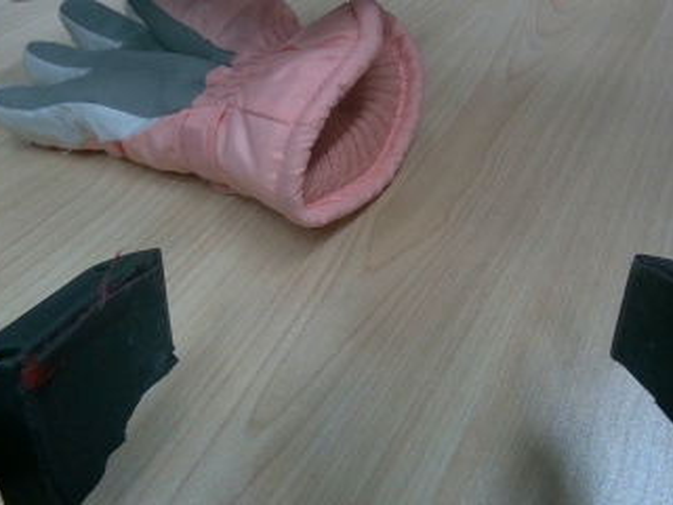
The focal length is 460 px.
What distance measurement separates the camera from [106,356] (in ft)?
0.225

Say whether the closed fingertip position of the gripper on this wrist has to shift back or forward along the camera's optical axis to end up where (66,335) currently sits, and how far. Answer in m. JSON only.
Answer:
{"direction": "back", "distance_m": 0.053}

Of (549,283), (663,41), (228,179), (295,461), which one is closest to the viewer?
(295,461)

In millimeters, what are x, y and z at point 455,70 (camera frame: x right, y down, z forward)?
(59, -89, 222)

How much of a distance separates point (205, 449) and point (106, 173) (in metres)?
0.136

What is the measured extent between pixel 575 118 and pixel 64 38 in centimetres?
31.7

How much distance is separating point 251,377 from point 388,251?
2.35 inches

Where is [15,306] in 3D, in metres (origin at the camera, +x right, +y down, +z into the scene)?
(-0.109, 0.018, 0.157)

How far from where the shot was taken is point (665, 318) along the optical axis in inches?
2.95

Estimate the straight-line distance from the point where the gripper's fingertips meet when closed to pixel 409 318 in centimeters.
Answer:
2.7

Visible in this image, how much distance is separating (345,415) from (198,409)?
0.133ft

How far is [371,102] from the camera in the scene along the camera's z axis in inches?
6.94

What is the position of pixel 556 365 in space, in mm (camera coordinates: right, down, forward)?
(59, 30, 120)

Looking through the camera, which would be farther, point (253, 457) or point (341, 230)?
point (341, 230)

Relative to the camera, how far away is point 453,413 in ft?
0.379

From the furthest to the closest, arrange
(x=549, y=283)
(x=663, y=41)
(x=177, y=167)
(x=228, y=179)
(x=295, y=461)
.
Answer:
(x=663, y=41) > (x=177, y=167) > (x=228, y=179) > (x=549, y=283) > (x=295, y=461)

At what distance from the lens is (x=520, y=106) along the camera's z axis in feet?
0.647

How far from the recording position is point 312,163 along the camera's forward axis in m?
0.169

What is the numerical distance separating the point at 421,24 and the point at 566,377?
21.6cm

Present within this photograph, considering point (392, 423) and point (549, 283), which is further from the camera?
point (549, 283)

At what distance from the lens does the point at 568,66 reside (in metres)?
0.213

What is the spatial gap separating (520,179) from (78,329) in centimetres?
15.2

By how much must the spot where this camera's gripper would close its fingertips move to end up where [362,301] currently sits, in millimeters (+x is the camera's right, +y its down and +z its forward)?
(-5, 8, 28)

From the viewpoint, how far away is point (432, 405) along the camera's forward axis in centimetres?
11.7

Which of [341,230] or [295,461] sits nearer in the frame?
[295,461]

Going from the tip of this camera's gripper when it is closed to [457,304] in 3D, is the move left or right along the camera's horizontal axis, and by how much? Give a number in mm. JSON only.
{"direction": "right", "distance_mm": 24}

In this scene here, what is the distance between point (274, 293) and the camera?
14.7cm
